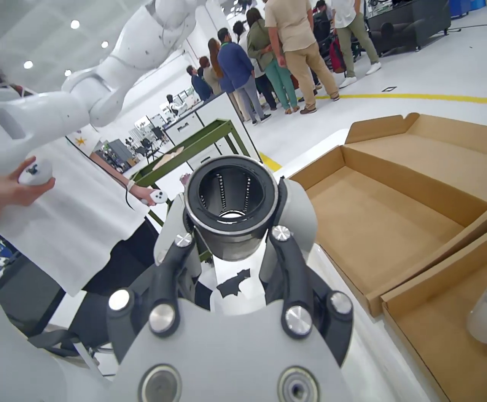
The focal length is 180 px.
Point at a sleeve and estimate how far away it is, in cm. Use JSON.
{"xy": [86, 138], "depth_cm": 60.0}
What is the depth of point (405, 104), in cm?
157.3
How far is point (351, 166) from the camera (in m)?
0.462
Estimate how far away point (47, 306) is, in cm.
84.8
